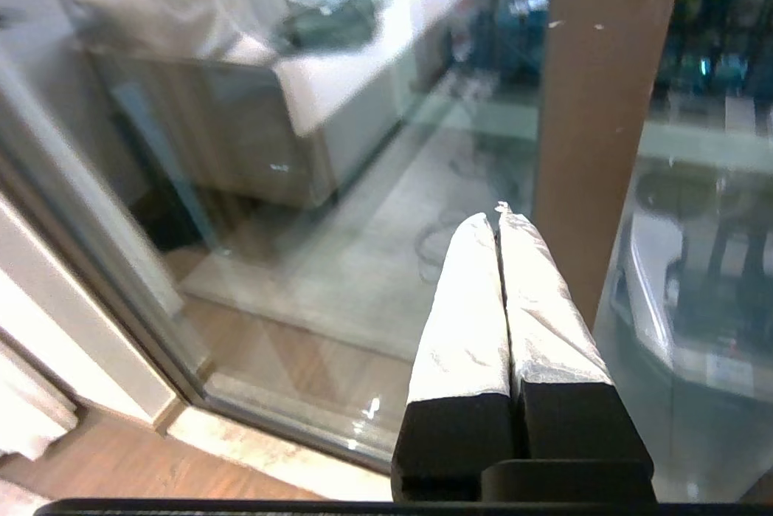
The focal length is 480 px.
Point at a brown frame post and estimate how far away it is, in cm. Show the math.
Location: (591, 133)
Edge pixels: (538, 139), (636, 157)
Size in pixels = √((636 − 538)² + (157 − 139)²) = 100 px
Real size ≈ 7.4 cm
Distance from the camera = focal length × real size / size in pixels = 480 × 7.4 / 100 = 35.5 cm
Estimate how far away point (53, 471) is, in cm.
122.7
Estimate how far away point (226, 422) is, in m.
1.261
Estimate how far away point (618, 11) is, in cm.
29.3
